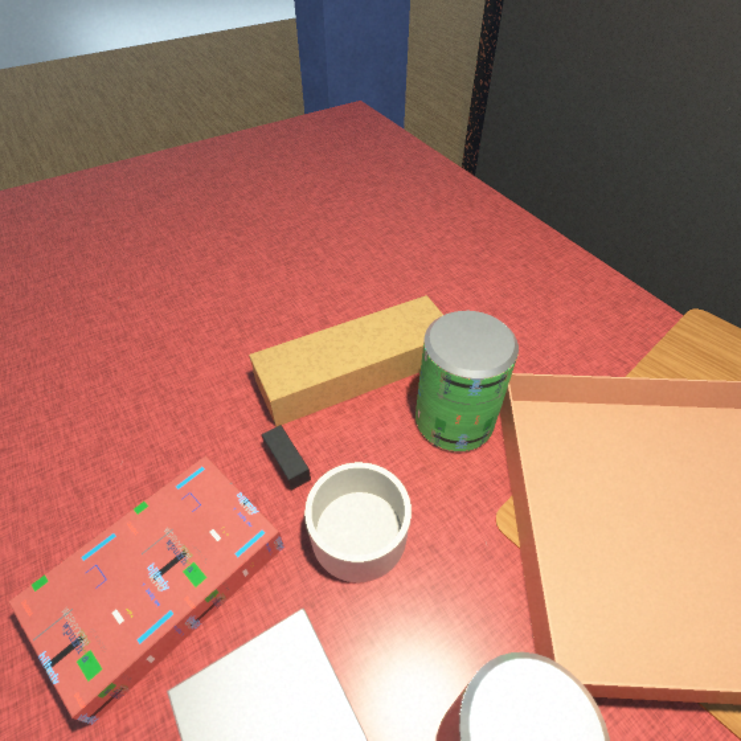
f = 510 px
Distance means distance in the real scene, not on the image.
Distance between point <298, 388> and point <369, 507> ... 12.2 centimeters
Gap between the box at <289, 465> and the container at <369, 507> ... 2.5 centimeters
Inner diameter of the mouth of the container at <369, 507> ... 6.9 centimeters
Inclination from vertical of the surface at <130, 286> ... 90 deg
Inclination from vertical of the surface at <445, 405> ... 0 deg
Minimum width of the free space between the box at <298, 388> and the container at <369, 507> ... 8.8 centimeters
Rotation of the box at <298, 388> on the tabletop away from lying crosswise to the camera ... 26 deg
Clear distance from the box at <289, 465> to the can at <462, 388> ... 10.8 centimeters
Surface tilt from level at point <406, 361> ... 90 deg
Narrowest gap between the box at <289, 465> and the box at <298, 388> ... 1.3 centimeters
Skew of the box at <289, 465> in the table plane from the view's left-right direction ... 57 deg
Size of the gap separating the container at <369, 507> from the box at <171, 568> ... 2.1 centimeters
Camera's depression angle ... 49 deg
